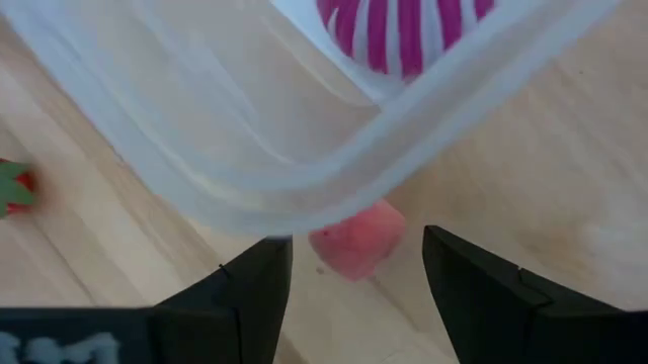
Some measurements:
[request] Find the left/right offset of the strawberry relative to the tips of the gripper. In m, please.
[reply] Left by 0.162 m.
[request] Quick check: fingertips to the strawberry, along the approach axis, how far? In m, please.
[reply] About 0.053 m.
